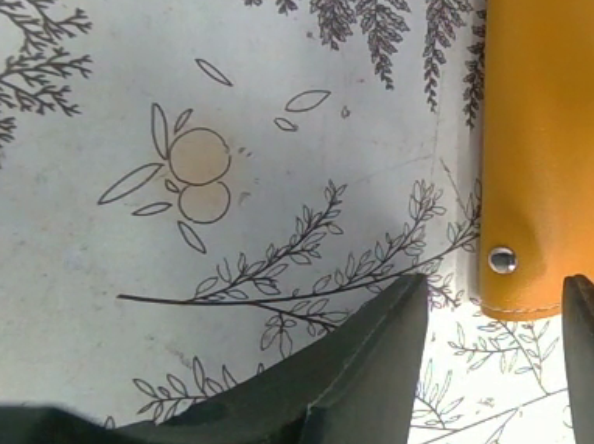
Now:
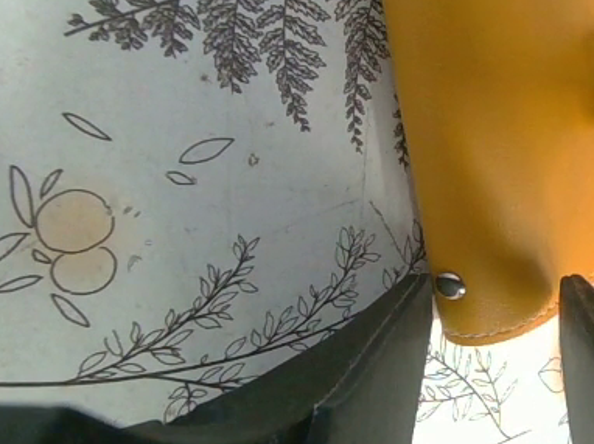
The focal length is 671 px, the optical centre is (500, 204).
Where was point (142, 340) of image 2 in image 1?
[246, 270]
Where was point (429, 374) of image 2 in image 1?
[482, 326]
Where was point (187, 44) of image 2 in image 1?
[297, 3]
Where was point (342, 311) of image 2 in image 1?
[412, 258]
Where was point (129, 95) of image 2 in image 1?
[249, 46]
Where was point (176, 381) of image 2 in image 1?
[272, 310]
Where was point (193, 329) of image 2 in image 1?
[288, 264]
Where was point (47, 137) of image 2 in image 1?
[182, 79]
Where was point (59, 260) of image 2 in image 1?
[186, 190]
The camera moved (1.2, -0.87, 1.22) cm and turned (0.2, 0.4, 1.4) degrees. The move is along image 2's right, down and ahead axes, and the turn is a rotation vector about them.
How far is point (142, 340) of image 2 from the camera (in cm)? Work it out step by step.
Same point in image 1: (246, 270)
Lens distortion: small
Corrected for the turn = (246, 270) rotated by (-0.2, -0.4, -1.4) degrees = (242, 279)
Parallax in x = 242 - 142 = 100 px
Pixels from centre = 242 - 500 = -258 px
Depth = (focal length * move right - pixels from centre * move ahead) / parallax = (671 * 1.2 - (-258) * 1.22) / 100 = (805.2 - (-314.76)) / 100 = 1119.96 / 100 = 11.2 cm
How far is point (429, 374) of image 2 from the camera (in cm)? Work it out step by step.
Same point in image 1: (482, 326)
Lens distortion: small
Corrected for the turn = (482, 326) rotated by (-0.2, -0.4, -1.4) degrees = (480, 329)
Parallax in x = 480 - 429 = 51 px
Pixels from centre = 480 - 500 = -20 px
Depth = (focal length * move right - pixels from centre * move ahead) / parallax = (671 * 1.2 - (-20) * 1.22) / 51 = (805.2 - (-24.4)) / 51 = 829.6 / 51 = 16.3 cm
